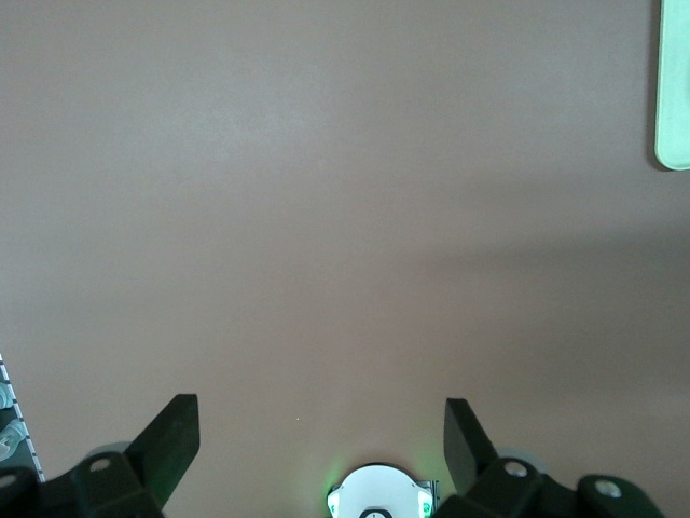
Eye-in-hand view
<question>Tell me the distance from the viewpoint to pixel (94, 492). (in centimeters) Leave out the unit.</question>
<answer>9.3</answer>
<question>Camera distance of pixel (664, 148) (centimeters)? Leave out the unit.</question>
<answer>56.1</answer>
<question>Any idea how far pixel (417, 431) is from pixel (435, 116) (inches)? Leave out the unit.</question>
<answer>19.8</answer>
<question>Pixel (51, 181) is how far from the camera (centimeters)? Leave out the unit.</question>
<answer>64.2</answer>
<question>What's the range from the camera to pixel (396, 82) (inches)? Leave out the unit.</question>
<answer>22.3</answer>
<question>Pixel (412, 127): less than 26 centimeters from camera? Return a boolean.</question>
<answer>false</answer>
